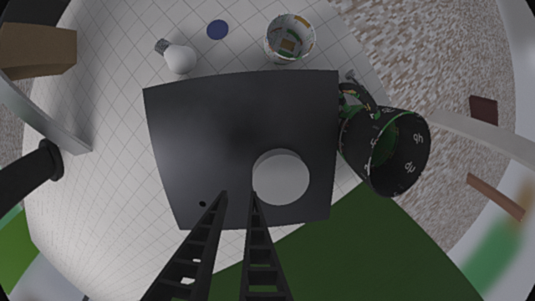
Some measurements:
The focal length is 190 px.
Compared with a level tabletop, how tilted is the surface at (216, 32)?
Around 0 deg
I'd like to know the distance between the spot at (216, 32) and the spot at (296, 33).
Around 9 cm
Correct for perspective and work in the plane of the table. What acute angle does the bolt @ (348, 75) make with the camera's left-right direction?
Around 39 deg
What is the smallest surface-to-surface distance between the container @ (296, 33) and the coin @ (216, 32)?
Around 4 cm
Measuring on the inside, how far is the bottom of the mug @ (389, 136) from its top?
Around 9 cm
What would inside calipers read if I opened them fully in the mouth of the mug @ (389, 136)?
Around 8 cm
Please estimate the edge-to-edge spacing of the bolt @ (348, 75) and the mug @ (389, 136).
Around 1 cm
